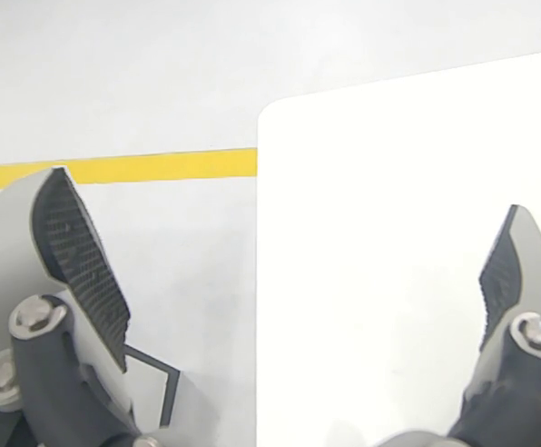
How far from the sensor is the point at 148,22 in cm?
173.3

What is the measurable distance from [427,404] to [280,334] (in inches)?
4.84

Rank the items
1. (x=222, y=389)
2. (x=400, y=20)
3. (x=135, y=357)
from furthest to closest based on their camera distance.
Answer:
(x=400, y=20) → (x=222, y=389) → (x=135, y=357)

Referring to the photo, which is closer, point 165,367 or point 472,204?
point 472,204

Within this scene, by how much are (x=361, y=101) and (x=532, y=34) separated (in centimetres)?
115.3

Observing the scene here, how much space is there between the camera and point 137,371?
74.1cm

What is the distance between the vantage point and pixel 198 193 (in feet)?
4.04

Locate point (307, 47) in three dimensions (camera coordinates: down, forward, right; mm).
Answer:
(-606, 1453, 125)

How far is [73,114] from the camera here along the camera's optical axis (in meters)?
1.53

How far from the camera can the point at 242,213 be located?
116.1 cm

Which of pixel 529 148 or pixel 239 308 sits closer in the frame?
pixel 529 148

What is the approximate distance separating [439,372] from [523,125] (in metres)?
0.25

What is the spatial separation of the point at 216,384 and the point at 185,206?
1.581ft

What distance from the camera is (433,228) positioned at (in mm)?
372

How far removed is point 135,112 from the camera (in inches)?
57.96

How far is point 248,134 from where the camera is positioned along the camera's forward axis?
131.1 centimetres

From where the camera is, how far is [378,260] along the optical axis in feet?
1.22

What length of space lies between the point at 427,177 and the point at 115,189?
109.3 centimetres

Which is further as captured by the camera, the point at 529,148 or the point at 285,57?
the point at 285,57

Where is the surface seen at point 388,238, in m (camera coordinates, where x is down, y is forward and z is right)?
(0.013, 0.379, 0.103)

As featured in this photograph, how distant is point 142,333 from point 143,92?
0.86m

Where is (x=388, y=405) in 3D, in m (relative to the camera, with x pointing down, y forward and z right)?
(0.131, 0.318, 0.085)

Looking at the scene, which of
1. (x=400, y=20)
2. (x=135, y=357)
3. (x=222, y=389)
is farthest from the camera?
(x=400, y=20)
